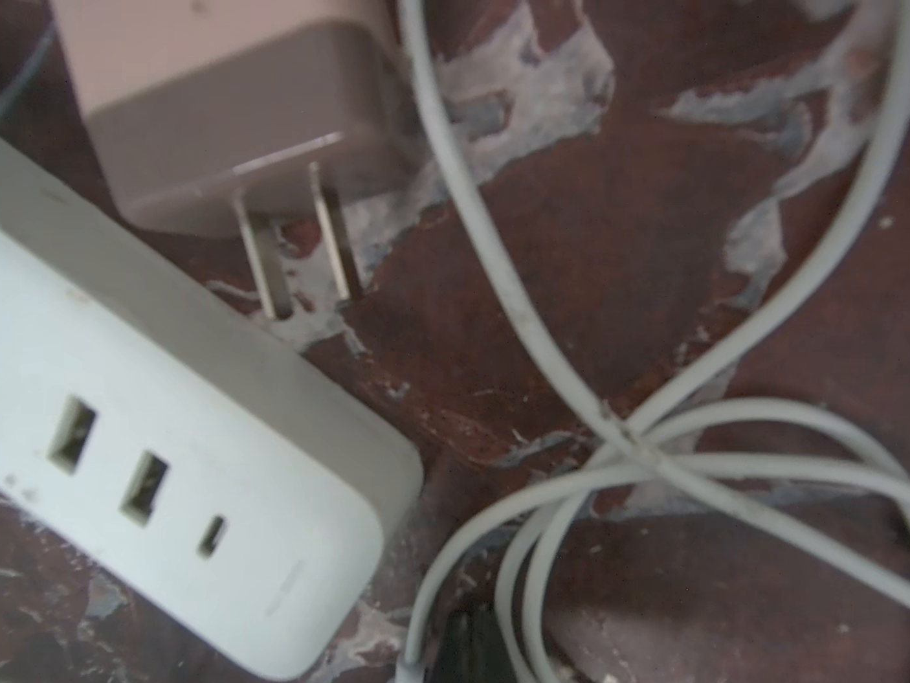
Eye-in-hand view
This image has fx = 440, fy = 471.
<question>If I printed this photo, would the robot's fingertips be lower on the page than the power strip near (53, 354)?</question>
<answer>Yes</answer>
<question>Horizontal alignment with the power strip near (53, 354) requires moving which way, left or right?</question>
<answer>Left</answer>
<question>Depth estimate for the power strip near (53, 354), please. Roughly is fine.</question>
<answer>About 7 centimetres</answer>
